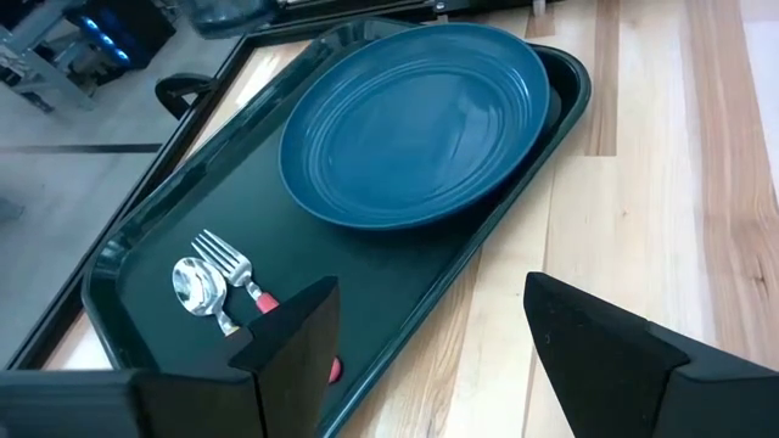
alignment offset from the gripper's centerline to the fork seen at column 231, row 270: 15.7 centimeters to the left; 10.7 centimeters down
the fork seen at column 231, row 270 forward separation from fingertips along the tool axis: 22.5 centimeters
